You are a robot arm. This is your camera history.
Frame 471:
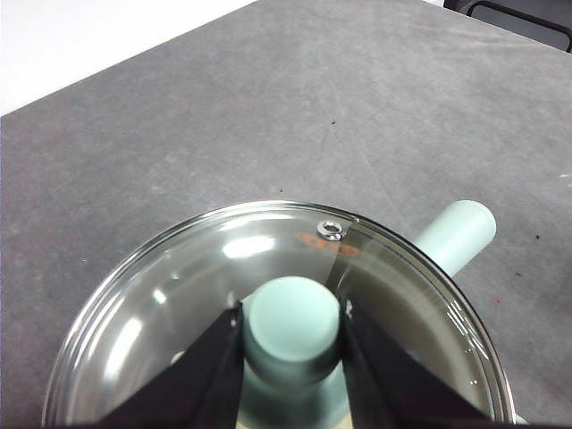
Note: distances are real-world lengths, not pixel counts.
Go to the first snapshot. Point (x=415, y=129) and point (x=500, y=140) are 9.6 cm apart.
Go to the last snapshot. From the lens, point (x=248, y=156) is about 43.4 cm away.
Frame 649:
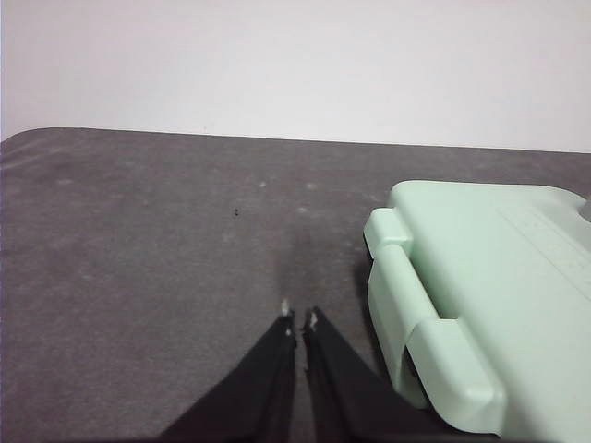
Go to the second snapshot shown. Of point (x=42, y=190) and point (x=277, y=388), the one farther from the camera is point (x=42, y=190).
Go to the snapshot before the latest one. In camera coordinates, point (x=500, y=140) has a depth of 46.2 cm.
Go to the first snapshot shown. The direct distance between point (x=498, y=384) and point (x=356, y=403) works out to 8.1 cm.
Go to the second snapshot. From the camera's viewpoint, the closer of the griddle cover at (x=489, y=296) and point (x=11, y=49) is the griddle cover at (x=489, y=296).
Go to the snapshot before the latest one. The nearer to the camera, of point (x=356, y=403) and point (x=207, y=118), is point (x=356, y=403).
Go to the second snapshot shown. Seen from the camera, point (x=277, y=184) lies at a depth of 54.5 cm.
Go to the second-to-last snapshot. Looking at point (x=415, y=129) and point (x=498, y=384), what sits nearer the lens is point (x=498, y=384).
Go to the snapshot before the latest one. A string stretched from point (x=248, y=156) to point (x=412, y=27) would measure 36.8 cm.
